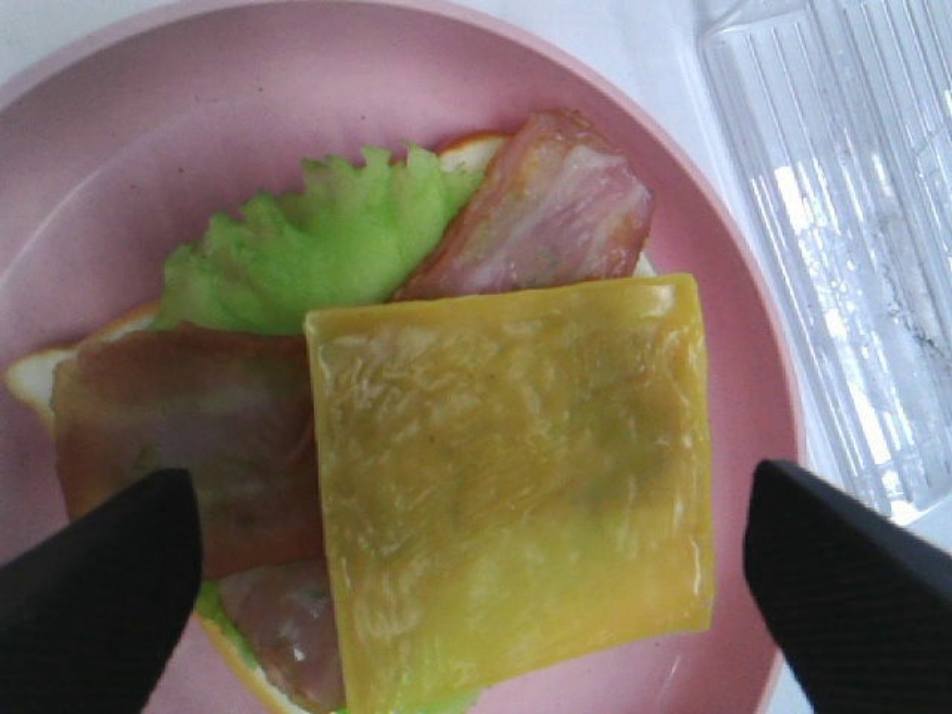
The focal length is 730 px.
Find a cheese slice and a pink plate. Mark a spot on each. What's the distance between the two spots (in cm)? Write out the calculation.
Cheese slice: pixel (513, 452), depth ≈ 15.0 cm
Pink plate: pixel (194, 104), depth ≈ 15.5 cm
Offset in the image plane ≈ 9.8 cm
Depth offset = 15.5 − 15.0 = 0.5 cm
Total distance = √(offset in the image plane² + depth offset²) = √(9.8² + 0.5²) = 9.8 cm
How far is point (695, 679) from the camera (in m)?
0.189
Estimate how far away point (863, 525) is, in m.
0.095
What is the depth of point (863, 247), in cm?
24.8
